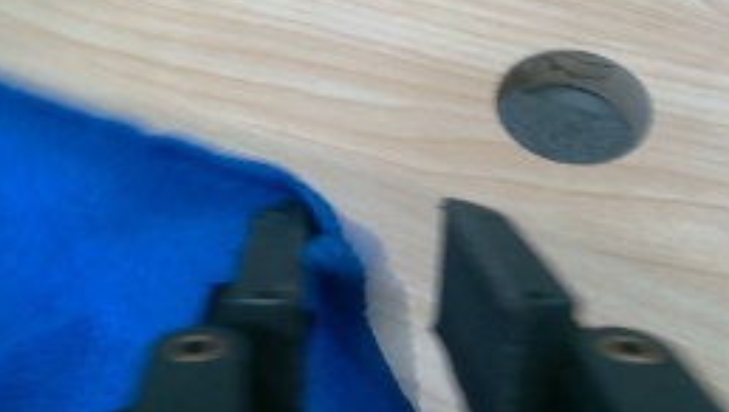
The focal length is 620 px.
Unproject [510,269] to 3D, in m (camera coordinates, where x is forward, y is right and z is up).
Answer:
(0.083, 0.019, -0.008)

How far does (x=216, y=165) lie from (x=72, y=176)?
0.169 feet

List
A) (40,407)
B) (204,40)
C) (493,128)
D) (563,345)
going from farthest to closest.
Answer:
(204,40)
(493,128)
(40,407)
(563,345)

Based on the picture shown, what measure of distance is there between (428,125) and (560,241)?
0.189 feet

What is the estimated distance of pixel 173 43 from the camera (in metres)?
0.24

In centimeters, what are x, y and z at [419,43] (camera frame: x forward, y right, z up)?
(22.9, 2.0, 6.0)

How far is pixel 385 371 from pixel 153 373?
4.02 inches

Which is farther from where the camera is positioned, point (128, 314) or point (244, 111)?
point (244, 111)

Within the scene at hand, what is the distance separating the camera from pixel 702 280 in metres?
0.18

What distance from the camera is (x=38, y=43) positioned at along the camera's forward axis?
242mm

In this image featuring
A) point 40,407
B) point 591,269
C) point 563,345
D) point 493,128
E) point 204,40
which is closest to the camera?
point 563,345

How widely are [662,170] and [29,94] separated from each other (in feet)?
0.73

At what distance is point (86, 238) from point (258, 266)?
12.6 cm

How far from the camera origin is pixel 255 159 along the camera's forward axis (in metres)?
0.20

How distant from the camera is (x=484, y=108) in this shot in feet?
0.69

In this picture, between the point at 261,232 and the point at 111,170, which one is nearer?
the point at 261,232

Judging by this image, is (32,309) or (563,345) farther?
(32,309)

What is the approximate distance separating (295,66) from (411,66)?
4.2 cm

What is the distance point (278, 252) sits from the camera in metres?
0.09

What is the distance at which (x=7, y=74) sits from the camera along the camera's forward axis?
233 millimetres

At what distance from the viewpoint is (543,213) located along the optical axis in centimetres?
18.9

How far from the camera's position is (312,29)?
0.776 ft

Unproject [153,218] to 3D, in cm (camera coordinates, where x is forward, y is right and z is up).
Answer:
(18.8, -6.6, -0.4)
